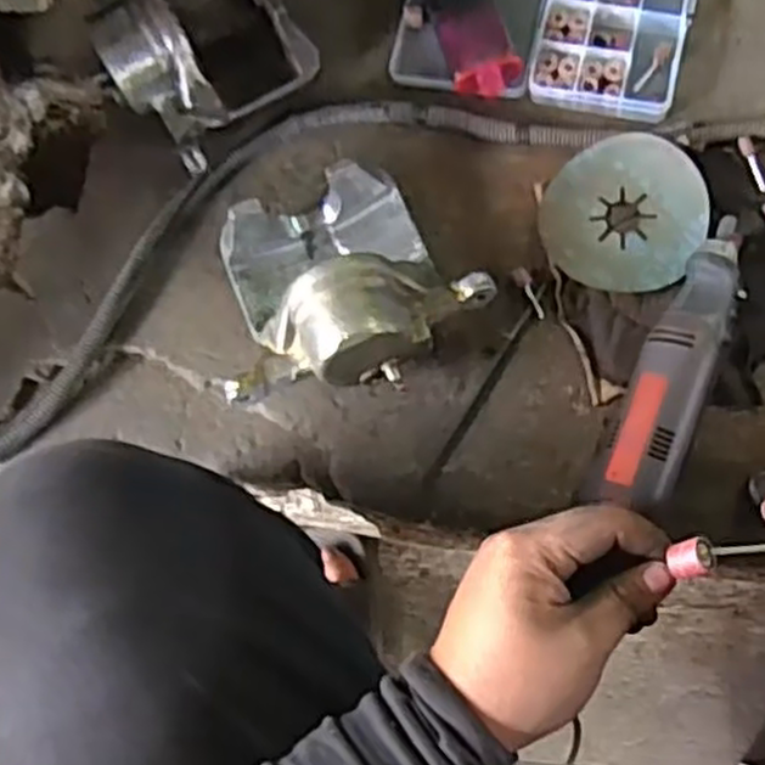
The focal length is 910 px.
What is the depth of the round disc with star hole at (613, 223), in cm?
60.7
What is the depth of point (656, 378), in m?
0.550
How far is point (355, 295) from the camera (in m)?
0.546
